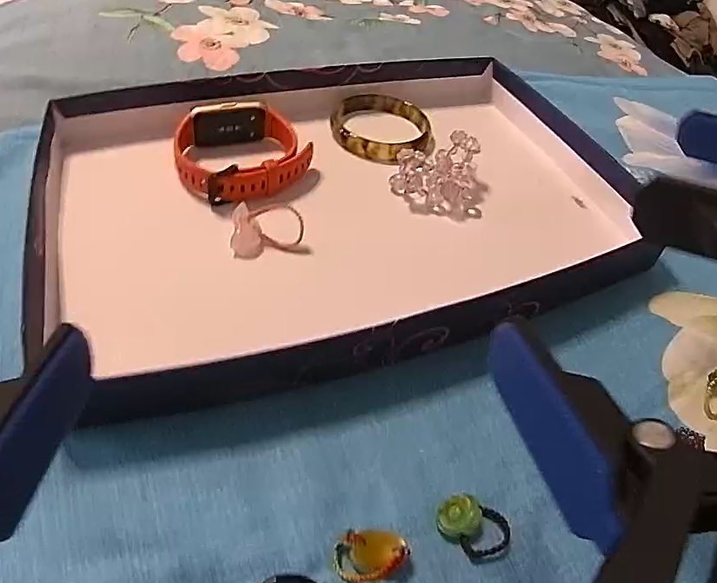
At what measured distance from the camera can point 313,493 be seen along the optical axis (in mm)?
171

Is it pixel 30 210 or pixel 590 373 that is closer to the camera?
pixel 30 210

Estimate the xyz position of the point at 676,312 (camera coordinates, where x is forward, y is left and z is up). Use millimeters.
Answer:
(246, -167, -19)

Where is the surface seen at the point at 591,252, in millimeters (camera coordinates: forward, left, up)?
(268, -125, 16)

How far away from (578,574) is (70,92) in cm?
49.7

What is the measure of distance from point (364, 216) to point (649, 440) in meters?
0.20

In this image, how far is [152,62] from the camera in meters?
0.44

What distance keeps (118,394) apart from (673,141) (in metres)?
0.42

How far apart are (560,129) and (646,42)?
1.43 metres

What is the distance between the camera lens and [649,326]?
0.780 feet

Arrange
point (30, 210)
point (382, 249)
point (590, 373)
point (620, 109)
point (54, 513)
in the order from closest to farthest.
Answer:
point (54, 513) < point (30, 210) < point (590, 373) < point (382, 249) < point (620, 109)

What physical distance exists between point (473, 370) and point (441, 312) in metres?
0.04

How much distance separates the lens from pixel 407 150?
0.963ft

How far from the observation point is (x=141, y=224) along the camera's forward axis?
237 mm

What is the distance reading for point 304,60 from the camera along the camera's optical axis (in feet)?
1.64

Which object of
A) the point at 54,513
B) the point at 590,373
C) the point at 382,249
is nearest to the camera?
the point at 54,513

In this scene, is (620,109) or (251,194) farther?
(620,109)

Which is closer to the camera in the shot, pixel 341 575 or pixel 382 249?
pixel 341 575

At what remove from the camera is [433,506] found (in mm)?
173

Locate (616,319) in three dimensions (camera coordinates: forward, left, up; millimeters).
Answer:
(239, -125, -19)

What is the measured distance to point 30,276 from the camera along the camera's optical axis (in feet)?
0.56

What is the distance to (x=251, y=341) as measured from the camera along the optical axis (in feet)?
0.68

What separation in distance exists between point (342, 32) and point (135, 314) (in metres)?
0.48
